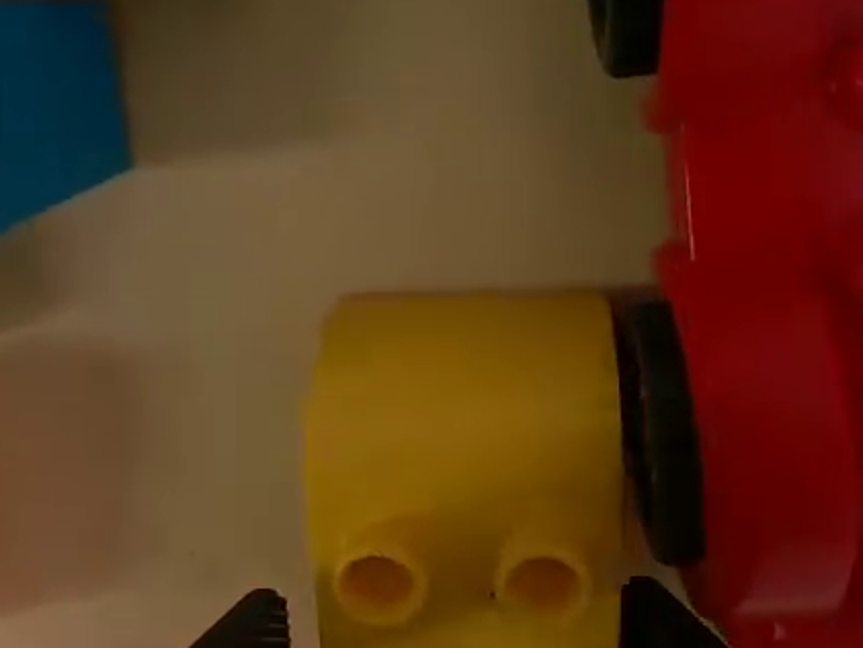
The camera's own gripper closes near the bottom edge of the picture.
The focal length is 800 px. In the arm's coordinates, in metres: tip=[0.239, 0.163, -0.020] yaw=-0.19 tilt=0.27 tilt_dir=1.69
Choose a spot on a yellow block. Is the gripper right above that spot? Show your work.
Yellow block: pixel (462, 456)
Going straight down, the gripper lands at: (454, 628)
Offset right in the image ≈ 0.002 m
Offset up in the image ≈ 0.026 m
Image right, in the arm's axes = (cos(yaw), sin(yaw)) = (cos(-0.19), sin(-0.19)) = (0.982, -0.189)
Image up, in the arm's axes = (-sin(yaw), cos(yaw)) = (0.189, 0.982)
Move = offset right · image right + offset up · image up = 0.002 · (0.982, -0.189) + 0.026 · (0.189, 0.982) = (0.007, 0.025) m
Goal = tip + move = (0.239, 0.163) + (0.007, 0.025) = (0.246, 0.188) m
Length of the move = √(0.007² + 0.025²) = 0.026 m
Lined up (within 0.02 m)? 0.026 ≥ 0.02, so no
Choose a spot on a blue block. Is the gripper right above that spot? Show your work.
Blue block: pixel (11, 117)
Going straight down, the gripper lands at: (454, 628)
Offset right in the image ≈ -0.040 m
Offset up in the image ≈ 0.059 m
Image right, in the arm's axes = (cos(yaw), sin(yaw)) = (cos(-0.19), sin(-0.19)) = (0.982, -0.189)
Image up, in the arm's axes = (-sin(yaw), cos(yaw)) = (0.189, 0.982)
Move = offset right · image right + offset up · image up = -0.040 · (0.982, -0.189) + 0.059 · (0.189, 0.982) = (-0.028, 0.065) m
Goal = tip + move = (0.239, 0.163) + (-0.028, 0.065) = (0.211, 0.228) m
Length of the move = √((-0.028)² + 0.065²) = 0.071 m
Lined up (within 0.02 m)? 0.071 ≥ 0.02, so no
